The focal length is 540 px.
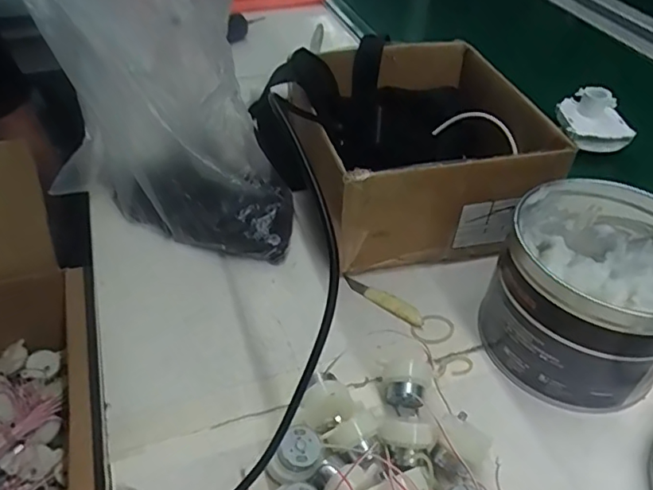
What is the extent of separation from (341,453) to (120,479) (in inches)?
5.21

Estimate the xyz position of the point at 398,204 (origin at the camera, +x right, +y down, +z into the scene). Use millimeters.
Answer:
(54, -30, 409)

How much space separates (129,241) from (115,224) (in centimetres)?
3.0

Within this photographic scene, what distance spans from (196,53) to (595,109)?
435 millimetres

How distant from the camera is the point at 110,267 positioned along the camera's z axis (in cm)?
45.7

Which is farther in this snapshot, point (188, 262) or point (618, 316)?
point (188, 262)

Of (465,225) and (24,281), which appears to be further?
(24,281)

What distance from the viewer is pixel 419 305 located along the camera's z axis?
42.6 centimetres

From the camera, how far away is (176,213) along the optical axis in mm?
471

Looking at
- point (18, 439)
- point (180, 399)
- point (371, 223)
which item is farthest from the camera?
point (18, 439)

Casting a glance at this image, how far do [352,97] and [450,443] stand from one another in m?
0.358

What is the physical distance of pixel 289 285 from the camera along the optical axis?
440 mm

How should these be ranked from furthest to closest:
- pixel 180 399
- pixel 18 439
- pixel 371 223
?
1. pixel 18 439
2. pixel 371 223
3. pixel 180 399

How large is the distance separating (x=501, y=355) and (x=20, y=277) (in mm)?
455

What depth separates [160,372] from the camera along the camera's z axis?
381mm

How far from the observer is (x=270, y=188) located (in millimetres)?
489

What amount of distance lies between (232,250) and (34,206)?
232 mm

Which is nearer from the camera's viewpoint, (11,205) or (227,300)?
(227,300)

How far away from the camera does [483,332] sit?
409 millimetres

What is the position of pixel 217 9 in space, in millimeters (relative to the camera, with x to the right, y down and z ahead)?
(-88, -190, 439)

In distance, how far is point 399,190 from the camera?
1.306ft

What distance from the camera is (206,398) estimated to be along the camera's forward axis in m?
0.366

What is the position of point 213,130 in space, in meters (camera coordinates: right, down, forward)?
(-0.094, -0.095, 0.450)
